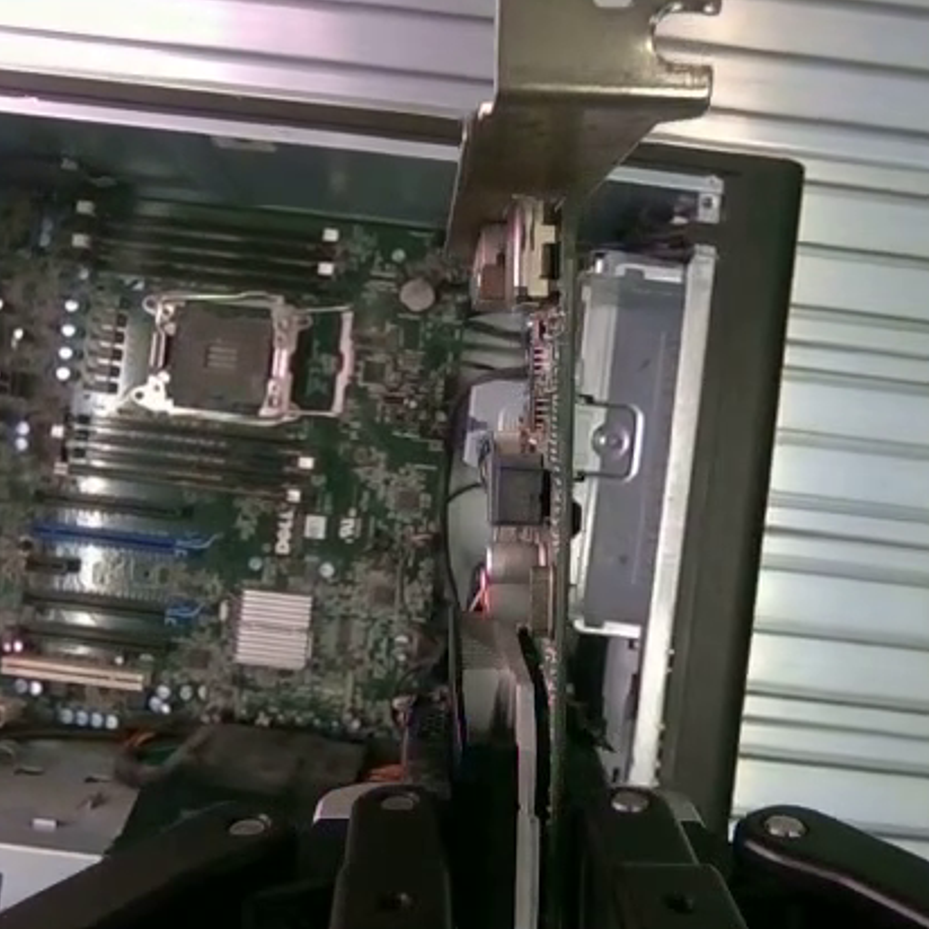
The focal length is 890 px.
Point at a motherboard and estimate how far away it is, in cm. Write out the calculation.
Position in the image: (199, 395)
Opposite edges: (166, 716), (207, 204)
Span in pixels = √((207 − 166)² + (716 − 204)²) = 514 px
True span ≈ 30.9 cm
Distance = focal length × true span / span in pixels = 890 × 30.9 / 514 = 53.5 cm
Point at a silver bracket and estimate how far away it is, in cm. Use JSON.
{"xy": [585, 84], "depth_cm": 9.9}
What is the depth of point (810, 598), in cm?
56.0
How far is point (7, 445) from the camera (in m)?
0.537
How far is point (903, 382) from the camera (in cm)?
56.3
